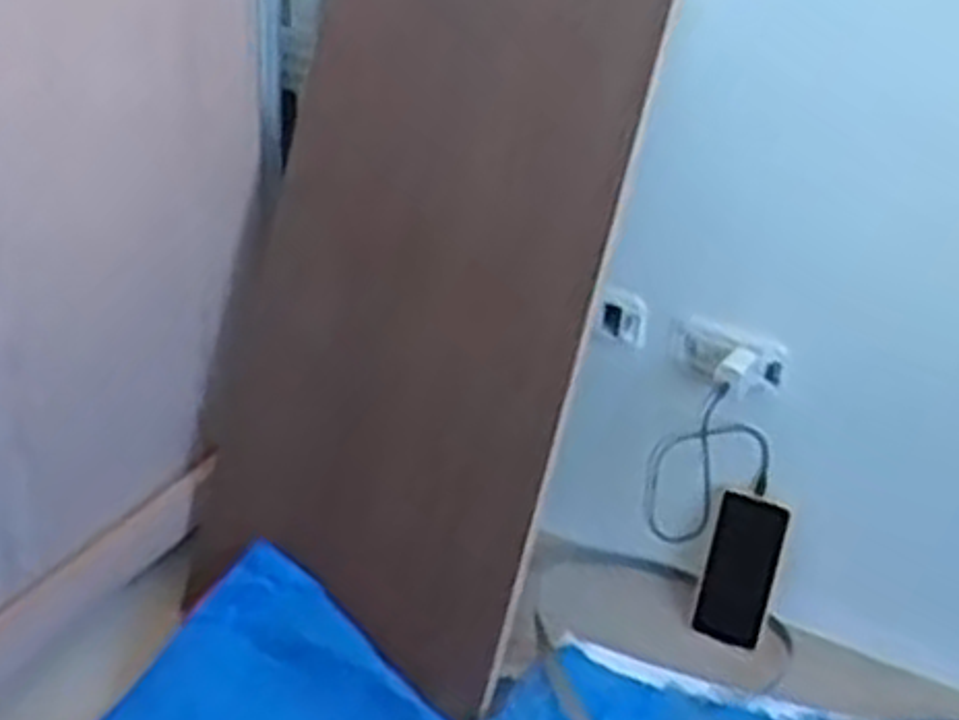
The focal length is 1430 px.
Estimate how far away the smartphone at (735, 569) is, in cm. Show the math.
Edge pixels: (759, 496), (722, 644)
True size across the line of sight ~ 15.4 cm
Size in pixels = sqrt((759 - 722)**2 + (644 - 496)**2) = 153 px
Depth = focal length * true size / size in pixels = 1430 * 15.4 / 153 = 143.9 cm
